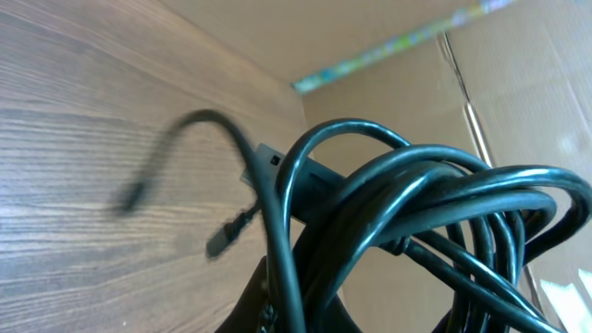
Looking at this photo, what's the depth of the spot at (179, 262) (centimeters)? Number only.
42.9
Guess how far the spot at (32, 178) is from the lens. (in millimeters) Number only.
310
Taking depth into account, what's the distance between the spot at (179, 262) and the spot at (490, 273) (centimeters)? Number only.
41.7
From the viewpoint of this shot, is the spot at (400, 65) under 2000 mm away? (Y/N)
Y
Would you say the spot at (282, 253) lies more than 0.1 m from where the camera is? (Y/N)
N
